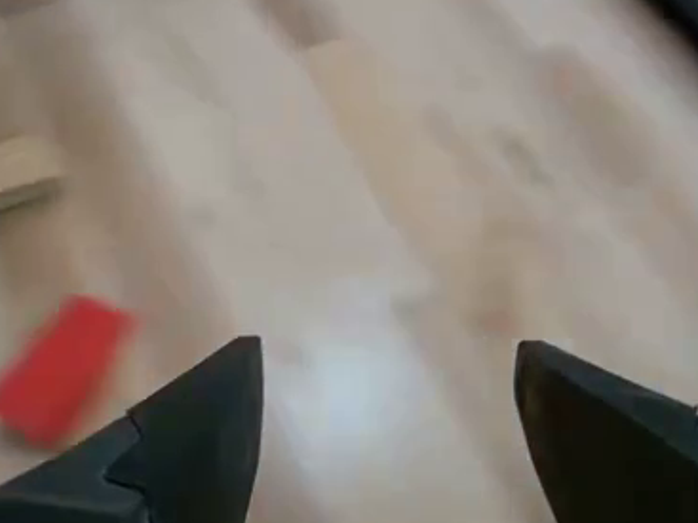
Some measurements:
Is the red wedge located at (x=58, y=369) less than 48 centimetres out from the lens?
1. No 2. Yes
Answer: 2
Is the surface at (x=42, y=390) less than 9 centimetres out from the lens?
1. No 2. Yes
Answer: 1
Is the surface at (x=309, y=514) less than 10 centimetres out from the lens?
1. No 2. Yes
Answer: 1
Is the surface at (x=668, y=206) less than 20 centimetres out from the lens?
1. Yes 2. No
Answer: 2
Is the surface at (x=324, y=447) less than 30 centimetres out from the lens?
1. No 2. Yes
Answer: 2
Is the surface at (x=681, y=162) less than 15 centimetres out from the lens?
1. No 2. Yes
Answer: 1
